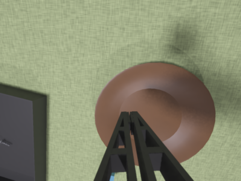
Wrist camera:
In the pointing direction, the distance still to close between the jaws and the bolt at (4, 143) is 4.2 inches.
From the fingertips, the distance to the tray at (22, 135) comes to 11.4 inches.
The TCP must translate sideways to align with the bolt at (4, 143), by 11.1 inches left.
